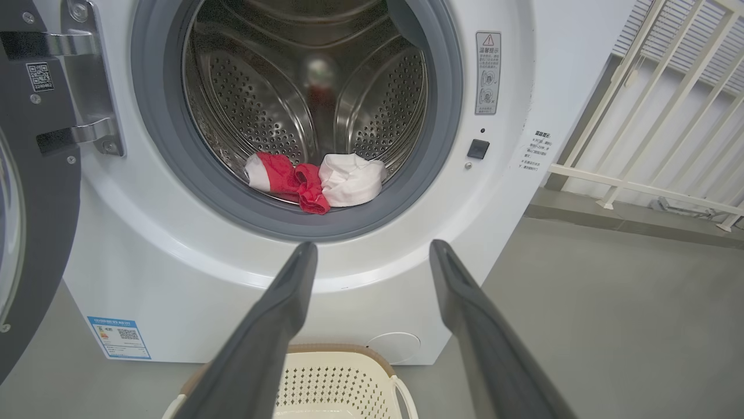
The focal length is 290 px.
From the image, the width of the white cloth near x=352, y=176 is estimated at 0.09 m.
